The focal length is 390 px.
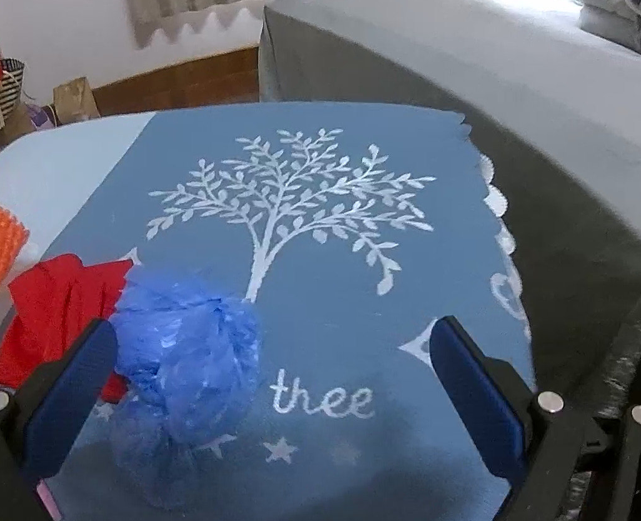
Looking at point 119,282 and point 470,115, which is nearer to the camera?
point 119,282

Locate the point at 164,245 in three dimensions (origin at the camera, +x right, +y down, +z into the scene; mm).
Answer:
(-101, -9, 236)

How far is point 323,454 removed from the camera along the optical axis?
144 mm

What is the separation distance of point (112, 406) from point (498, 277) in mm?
216

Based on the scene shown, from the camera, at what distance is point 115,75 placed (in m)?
1.640

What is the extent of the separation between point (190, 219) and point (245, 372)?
0.462ft

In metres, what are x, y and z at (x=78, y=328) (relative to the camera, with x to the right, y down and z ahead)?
(-0.122, 0.039, 0.166)

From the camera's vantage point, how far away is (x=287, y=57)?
49.56 inches

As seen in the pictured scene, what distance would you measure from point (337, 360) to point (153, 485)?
3.96 inches

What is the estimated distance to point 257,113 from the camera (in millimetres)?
355

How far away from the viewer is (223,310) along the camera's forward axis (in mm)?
154

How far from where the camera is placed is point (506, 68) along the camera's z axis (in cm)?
56.4

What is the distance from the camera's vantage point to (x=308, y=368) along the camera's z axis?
17.3 centimetres

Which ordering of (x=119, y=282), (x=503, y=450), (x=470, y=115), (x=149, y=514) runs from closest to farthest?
(x=503, y=450), (x=149, y=514), (x=119, y=282), (x=470, y=115)

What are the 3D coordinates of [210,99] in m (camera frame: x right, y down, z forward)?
(-0.597, -0.880, 1.911)

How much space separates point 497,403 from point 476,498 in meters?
0.082

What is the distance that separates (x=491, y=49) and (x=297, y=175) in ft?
2.154

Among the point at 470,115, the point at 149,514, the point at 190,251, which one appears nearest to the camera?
the point at 149,514

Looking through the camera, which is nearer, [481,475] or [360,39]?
[481,475]

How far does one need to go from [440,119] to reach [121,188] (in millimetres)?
297

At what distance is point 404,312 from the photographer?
0.627ft

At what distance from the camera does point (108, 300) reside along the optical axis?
18.5 cm

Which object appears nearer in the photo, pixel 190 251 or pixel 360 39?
pixel 190 251
